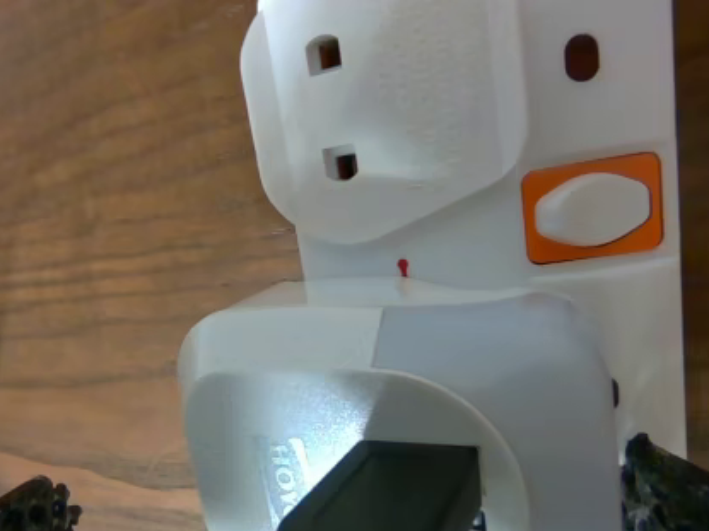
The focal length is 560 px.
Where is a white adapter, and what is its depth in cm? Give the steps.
Pixel: (463, 118)
Edge pixels: (246, 302), (679, 302)
Size in pixels = 679 − 246 = 433 px
Physical size ≈ 7.2 cm
Depth = focal length × physical size ÷ size in pixels = 560 × 7.2 ÷ 433 = 9.3 cm
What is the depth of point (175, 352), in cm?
16.5
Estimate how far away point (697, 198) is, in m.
0.103
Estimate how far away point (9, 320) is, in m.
0.192
